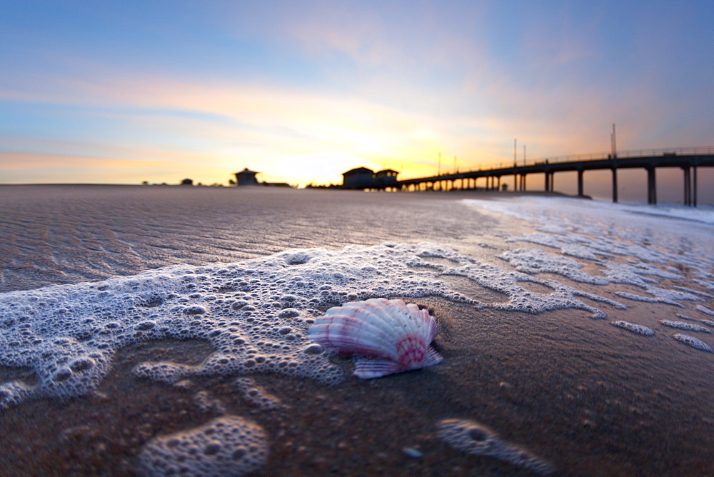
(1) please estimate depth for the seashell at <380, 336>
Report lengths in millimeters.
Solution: 210
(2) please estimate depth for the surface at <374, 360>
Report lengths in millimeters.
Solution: 204
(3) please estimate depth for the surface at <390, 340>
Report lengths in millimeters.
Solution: 207
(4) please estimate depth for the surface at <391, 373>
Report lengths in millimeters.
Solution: 195
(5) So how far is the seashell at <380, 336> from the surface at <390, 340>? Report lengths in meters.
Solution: 0.006
